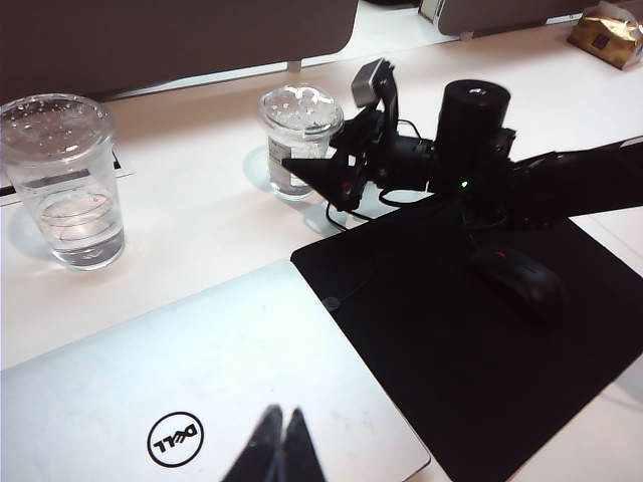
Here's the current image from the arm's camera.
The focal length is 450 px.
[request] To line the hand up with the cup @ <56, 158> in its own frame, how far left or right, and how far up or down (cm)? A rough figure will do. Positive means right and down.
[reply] -20, 3
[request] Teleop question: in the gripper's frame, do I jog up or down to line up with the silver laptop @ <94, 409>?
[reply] down
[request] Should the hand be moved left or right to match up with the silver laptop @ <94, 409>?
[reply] left
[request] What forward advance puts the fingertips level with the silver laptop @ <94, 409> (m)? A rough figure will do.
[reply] 0.18
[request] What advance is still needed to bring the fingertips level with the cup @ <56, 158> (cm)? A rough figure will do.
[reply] 27
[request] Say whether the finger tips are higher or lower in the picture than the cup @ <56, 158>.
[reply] lower
